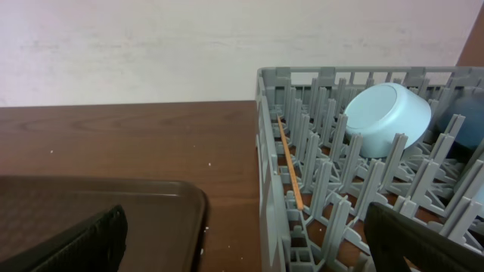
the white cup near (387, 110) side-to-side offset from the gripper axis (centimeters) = 19.6 to the right
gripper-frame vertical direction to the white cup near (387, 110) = down
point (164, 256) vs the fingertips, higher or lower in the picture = lower
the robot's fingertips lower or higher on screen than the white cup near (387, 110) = lower
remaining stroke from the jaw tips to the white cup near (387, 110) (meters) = 0.239
